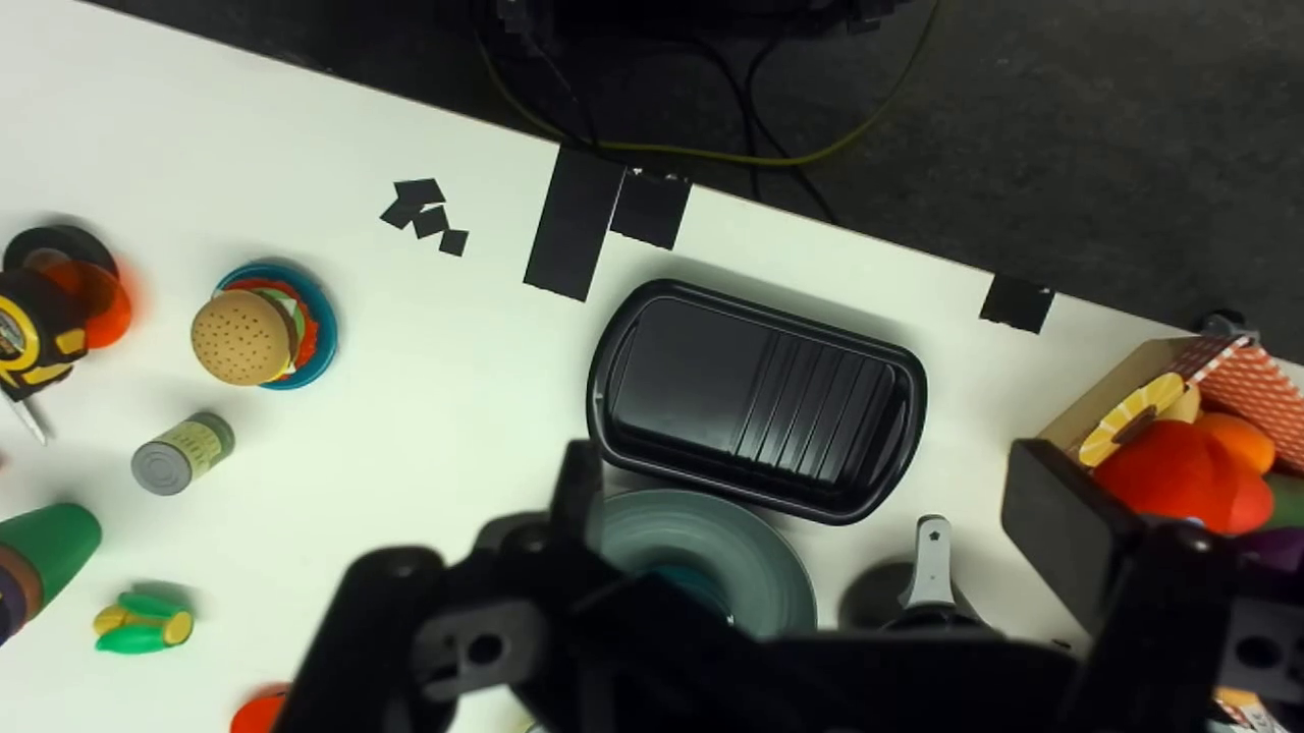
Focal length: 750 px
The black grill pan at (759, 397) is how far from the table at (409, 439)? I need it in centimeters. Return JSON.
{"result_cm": 29}
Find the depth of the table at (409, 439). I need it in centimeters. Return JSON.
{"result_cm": 61}
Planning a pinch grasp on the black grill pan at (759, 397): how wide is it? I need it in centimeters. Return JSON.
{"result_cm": 15}
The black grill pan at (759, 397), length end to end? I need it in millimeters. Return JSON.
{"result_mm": 258}
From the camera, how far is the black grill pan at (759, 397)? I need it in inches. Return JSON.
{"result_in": 23}
